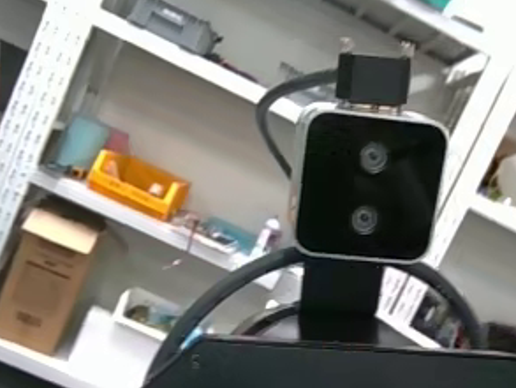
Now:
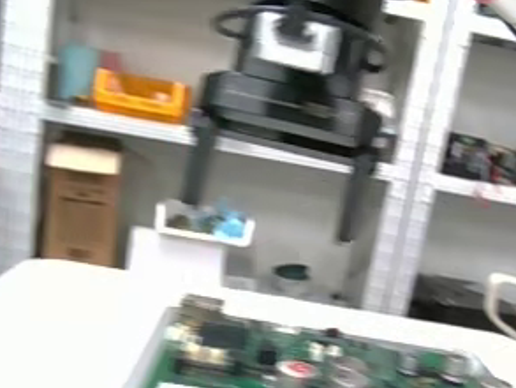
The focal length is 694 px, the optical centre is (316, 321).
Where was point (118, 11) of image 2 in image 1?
[138, 96]
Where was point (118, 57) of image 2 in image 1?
[126, 137]
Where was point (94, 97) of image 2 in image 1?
[88, 174]
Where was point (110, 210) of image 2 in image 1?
[72, 285]
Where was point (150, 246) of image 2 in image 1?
[101, 332]
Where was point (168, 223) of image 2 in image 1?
[127, 312]
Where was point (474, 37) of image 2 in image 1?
[472, 209]
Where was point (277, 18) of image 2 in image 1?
moved
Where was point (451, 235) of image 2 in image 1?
out of view
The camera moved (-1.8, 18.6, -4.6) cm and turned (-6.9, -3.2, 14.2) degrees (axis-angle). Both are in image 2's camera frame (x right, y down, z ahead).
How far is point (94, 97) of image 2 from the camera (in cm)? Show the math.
Match in image 1: (88, 174)
Lens distortion: small
Corrected for the turn = (88, 174) rotated by (6.9, 3.2, -14.2) degrees = (85, 146)
Parallax in y = 146 - 97 = 49 px
Pixels from centre = 146 - 321 = -175 px
Depth = (focal length * move down - pixels from centre * move ahead) / parallax = (694 * 18.6 - (-175) * (-4.6)) / 49 = (12908.4 - 805) / 49 = 12103.4 / 49 = 247.0 cm
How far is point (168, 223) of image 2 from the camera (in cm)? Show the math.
Match in image 1: (127, 312)
Lens distortion: small
Corrected for the turn = (127, 312) rotated by (6.9, 3.2, -14.2) degrees = (160, 271)
Parallax in y = 271 - 223 = 48 px
Pixels from centre = 271 - 321 = -50 px
Depth = (focal length * move down - pixels from centre * move ahead) / parallax = (694 * 18.6 - (-50) * (-4.6)) / 48 = (12908.4 - 230) / 48 = 12678.4 / 48 = 264.1 cm
